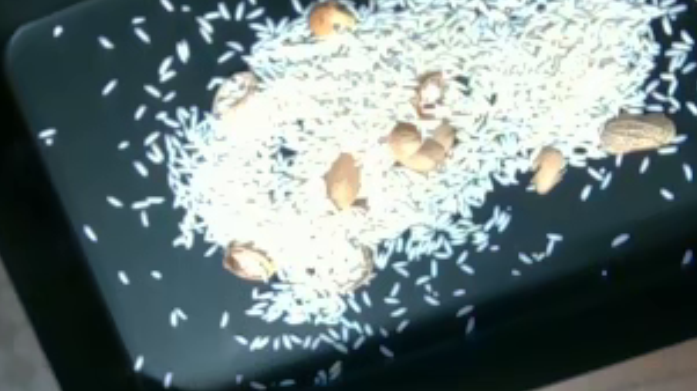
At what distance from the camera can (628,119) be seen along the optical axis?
27.7cm

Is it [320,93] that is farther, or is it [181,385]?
[181,385]

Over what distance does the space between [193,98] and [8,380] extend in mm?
137

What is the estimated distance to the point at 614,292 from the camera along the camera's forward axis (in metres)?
0.288

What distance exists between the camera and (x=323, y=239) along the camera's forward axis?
28.5 cm

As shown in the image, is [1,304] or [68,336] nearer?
[68,336]

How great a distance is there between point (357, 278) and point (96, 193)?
0.105 m

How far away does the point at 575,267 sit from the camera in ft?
0.944

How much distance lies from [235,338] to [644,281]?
16.0cm

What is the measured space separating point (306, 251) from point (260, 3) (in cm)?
9.2

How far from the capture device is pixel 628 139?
0.914 ft

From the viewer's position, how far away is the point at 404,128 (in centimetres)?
27.7

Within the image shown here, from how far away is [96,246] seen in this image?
0.288m

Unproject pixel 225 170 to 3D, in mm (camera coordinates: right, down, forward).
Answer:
(-46, -9, 281)

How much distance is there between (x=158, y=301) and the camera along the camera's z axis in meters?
0.291

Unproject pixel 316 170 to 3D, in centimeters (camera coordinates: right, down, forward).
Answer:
(-1.2, -0.9, 28.0)

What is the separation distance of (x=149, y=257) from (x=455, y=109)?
12.9 centimetres

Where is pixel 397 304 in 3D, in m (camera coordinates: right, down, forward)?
(0.019, 0.042, 0.290)

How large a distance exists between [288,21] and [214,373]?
13.9 centimetres

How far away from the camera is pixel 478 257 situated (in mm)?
287
